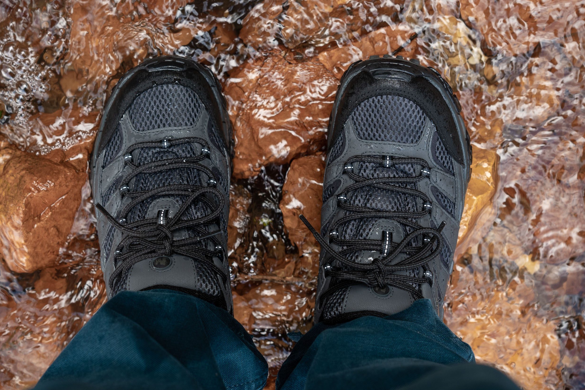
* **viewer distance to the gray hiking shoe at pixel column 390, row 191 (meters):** 0.44
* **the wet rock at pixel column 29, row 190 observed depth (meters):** 0.45
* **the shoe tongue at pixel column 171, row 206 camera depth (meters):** 0.43
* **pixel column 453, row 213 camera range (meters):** 0.45
